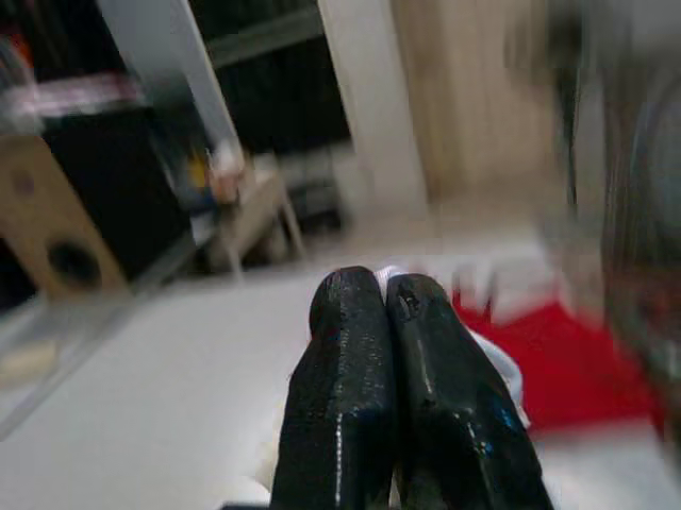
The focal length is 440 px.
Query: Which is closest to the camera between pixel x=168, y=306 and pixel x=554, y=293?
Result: pixel x=554, y=293
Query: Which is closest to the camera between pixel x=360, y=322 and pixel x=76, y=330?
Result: pixel x=360, y=322
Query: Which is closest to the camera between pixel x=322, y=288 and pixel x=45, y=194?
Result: pixel x=322, y=288
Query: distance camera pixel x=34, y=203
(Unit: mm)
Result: 805 mm
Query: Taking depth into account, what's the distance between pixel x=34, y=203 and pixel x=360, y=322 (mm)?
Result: 939 mm
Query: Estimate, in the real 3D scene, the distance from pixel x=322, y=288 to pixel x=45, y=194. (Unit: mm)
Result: 897 mm
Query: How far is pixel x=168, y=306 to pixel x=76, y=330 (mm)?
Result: 177 mm
